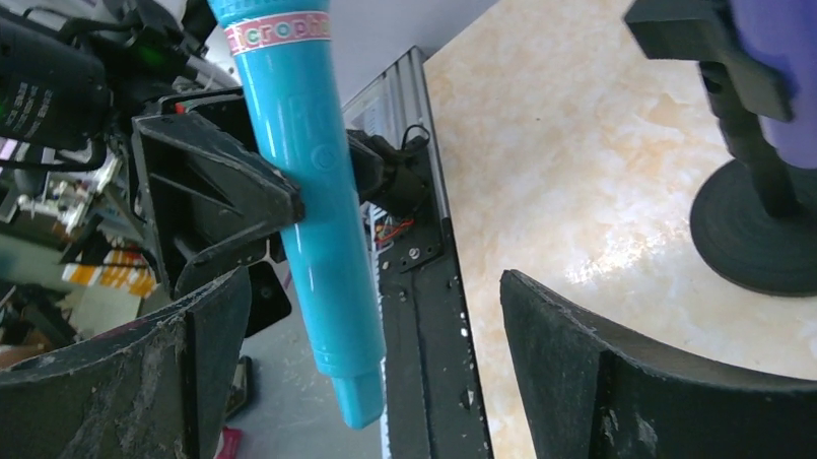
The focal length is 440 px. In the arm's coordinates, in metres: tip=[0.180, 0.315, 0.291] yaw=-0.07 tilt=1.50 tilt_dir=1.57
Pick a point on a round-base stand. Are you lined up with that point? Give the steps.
Round-base stand: pixel (755, 248)
Where the gripper would land if lowered straight down: (639, 405)
Error right in the image ≈ 0.106 m
Error up in the image ≈ 0.084 m
Image right, in the arm's axes = (cos(yaw), sin(yaw)) = (cos(-0.07), sin(-0.07)) = (0.998, -0.070)
Image up, in the arm's axes = (-sin(yaw), cos(yaw)) = (0.070, 0.998)
Move = error right × image right + error up × image up = 0.106 × (0.998, -0.070) + 0.084 × (0.070, 0.998) = (0.112, 0.076) m
New position = tip + move = (0.180, 0.315) + (0.112, 0.076) = (0.292, 0.391) m
Length of the move = √(0.112² + 0.076²) = 0.135 m
Lined up (within 0.02 m)? 0.135 ≥ 0.02, so no
